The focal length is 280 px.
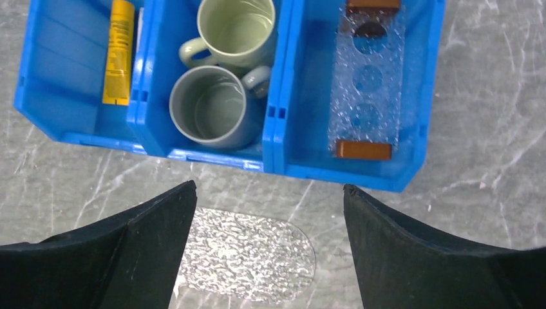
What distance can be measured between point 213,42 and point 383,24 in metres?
0.213

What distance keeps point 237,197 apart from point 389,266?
330 millimetres

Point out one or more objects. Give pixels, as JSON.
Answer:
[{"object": "clear tray", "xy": [366, 84]}]

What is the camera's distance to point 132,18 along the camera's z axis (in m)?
0.410

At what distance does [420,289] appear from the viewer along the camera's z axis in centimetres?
6.8

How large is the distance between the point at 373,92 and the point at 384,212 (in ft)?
0.809

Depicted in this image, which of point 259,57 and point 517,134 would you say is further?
point 517,134

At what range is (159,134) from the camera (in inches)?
13.01

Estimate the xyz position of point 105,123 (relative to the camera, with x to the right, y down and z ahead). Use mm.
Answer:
(-263, -45, 423)

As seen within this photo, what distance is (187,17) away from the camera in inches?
13.95

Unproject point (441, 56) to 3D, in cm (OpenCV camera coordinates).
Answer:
(22.4, -13.3, 38.0)

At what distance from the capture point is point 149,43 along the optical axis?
304mm

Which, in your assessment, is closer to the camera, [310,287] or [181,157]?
[181,157]

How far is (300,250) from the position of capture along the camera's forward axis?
390 millimetres

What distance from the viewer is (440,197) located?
374 millimetres

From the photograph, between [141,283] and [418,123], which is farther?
[418,123]

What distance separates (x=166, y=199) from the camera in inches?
4.50

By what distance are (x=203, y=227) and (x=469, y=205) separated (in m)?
0.368
